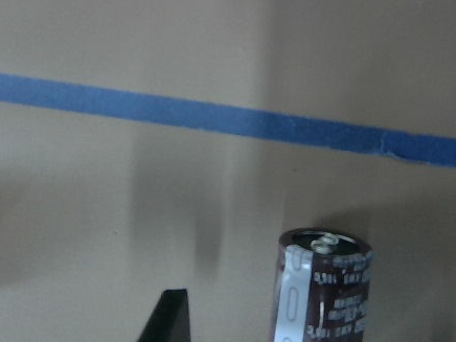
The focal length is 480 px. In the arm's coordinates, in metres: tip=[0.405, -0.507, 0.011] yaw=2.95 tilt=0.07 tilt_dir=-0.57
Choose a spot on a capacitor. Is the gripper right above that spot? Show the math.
Capacitor: at (323, 311)
Spot straight below the gripper: (321, 301)
Gap right in the picture ≈ 0.000 m
Gap up in the picture ≈ 0.006 m, after correcting for the viewing angle (in raw pixels, the point is below the landing spot)
Picture right, in the arm's axes = (cos(yaw), sin(yaw)) = (cos(2.95), sin(2.95)) = (-0.982, 0.190)
Picture up, in the arm's axes = (-sin(yaw), cos(yaw)) = (-0.190, -0.982)
Move = gap right × picture right + gap up × picture up = 0.000 × (-0.982, 0.190) + 0.006 × (-0.190, -0.982) = (-0.001, -0.006) m
Target = tip + move = (0.405, -0.507) + (-0.001, -0.006) = (0.404, -0.513) m
Distance to move = √((-0.001)² + (-0.006)²) = 0.006 m
Lined up (within 0.02 m)? 0.006 < 0.02, so yes
